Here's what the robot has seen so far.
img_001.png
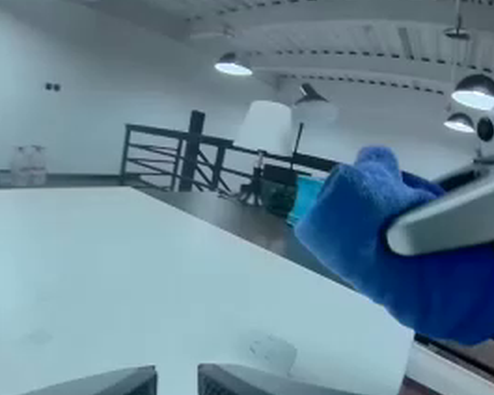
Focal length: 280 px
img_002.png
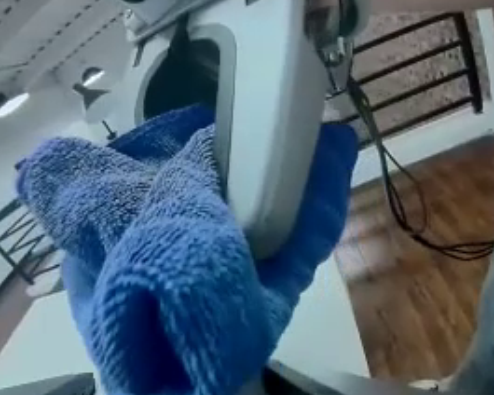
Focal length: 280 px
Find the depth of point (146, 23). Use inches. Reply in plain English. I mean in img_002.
The depth at point (146, 23) is 4.9 inches.
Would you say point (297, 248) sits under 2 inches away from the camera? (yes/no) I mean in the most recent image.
no
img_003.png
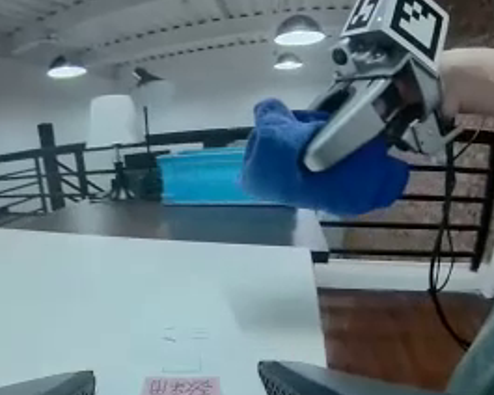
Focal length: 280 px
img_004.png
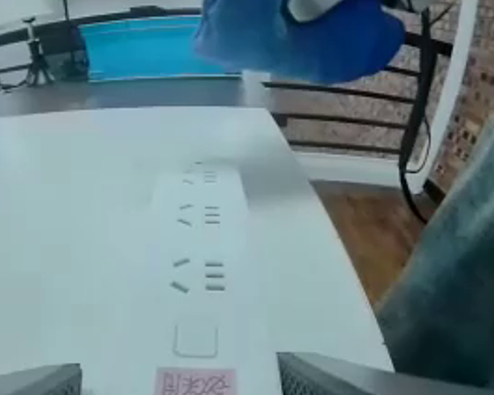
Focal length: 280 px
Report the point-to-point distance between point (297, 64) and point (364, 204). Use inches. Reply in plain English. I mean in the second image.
Point (297, 64) and point (364, 204) sit about 66.1 inches from each other.
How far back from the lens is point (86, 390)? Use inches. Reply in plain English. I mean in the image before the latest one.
The distance from the camera to point (86, 390) comes out to 2.9 inches.
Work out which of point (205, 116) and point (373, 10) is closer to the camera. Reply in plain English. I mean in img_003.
The nearer to the camera, of point (205, 116) and point (373, 10), is point (373, 10).
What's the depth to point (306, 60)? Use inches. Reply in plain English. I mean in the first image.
The distance from the camera to point (306, 60) comes out to 200.5 inches.
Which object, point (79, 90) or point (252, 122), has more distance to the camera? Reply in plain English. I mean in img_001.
Given point (79, 90) and point (252, 122), the farther one from the lens is point (79, 90).
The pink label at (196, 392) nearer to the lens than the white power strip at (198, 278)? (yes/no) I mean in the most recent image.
yes
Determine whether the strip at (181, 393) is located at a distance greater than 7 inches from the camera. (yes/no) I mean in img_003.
no
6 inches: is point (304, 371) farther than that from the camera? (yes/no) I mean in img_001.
yes
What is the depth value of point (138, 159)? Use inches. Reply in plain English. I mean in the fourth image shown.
Seen from the camera, point (138, 159) lies at a depth of 10.2 inches.
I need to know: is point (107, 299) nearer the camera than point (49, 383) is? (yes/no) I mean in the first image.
no
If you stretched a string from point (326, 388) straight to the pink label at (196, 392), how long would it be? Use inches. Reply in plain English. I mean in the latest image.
The estimated distance from the pink label at (196, 392) to point (326, 388) is 1.7 inches.
